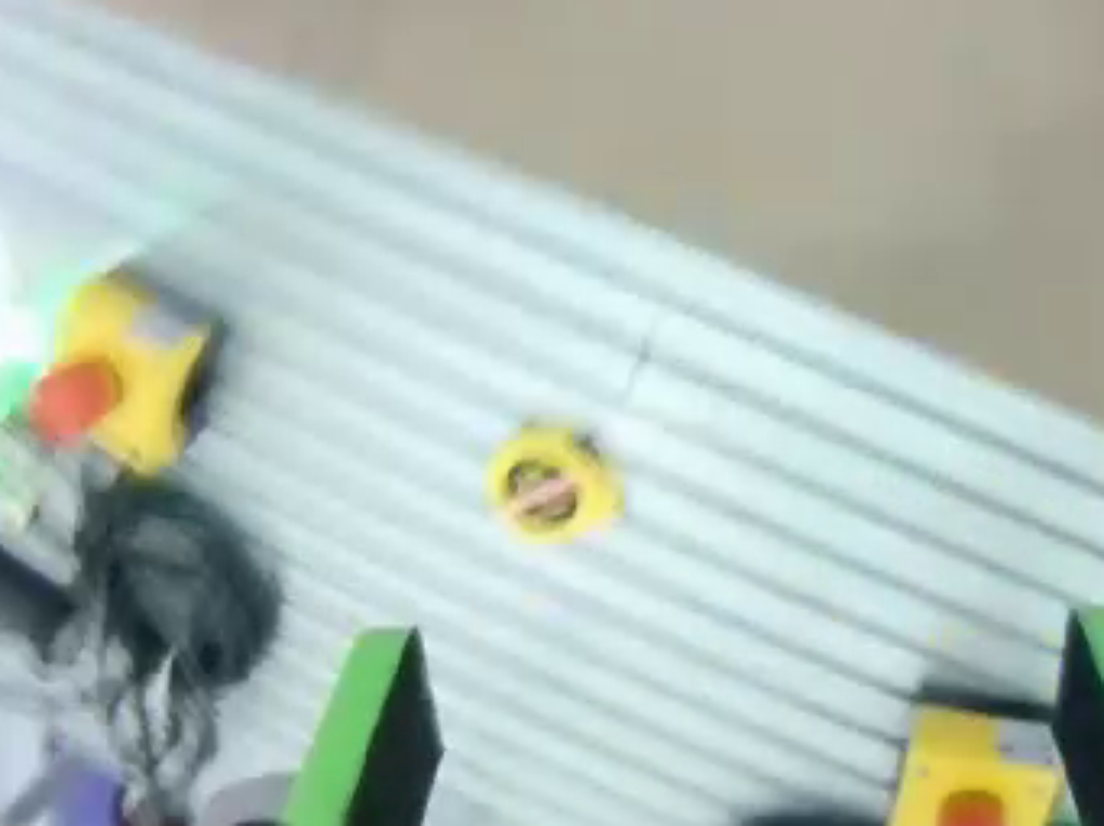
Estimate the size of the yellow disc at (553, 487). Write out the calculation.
True size ≈ 6.1 cm
Edge pixels: (507, 441), (596, 530)
Size in pixels = √((596 - 507)² + (530 - 441)²) = 126 px
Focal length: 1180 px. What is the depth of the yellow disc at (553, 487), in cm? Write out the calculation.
Distance = focal length · true size / size in pixels = 1180 · 6.1 / 126 = 57.1 cm
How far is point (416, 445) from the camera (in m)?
0.594
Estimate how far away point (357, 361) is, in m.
0.585
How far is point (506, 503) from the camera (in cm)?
56.8
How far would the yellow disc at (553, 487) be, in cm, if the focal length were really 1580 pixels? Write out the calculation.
Distance = focal length · true size / size in pixels = 1580 · 6.1 / 126 = 76.5 cm
